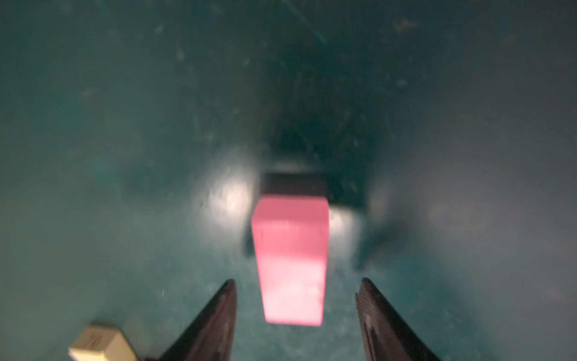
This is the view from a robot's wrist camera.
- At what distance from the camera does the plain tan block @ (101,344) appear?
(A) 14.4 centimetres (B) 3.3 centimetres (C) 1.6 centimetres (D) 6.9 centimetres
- (A)
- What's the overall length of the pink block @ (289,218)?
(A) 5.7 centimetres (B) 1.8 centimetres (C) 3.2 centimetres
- (A)
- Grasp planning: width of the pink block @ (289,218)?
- 2.6 centimetres
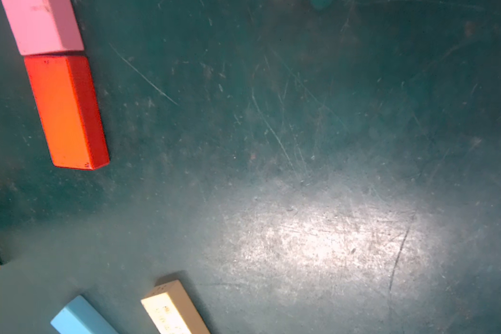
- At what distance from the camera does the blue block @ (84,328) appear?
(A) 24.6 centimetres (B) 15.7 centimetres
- (A)
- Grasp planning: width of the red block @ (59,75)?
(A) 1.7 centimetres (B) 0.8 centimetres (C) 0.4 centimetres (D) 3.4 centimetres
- (D)
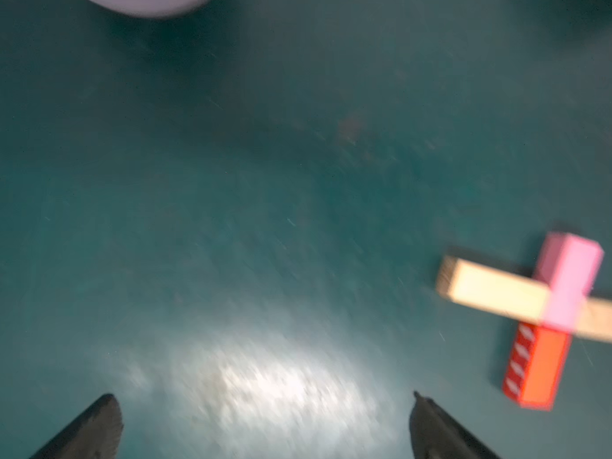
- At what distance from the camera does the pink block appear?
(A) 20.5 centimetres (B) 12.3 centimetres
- (A)
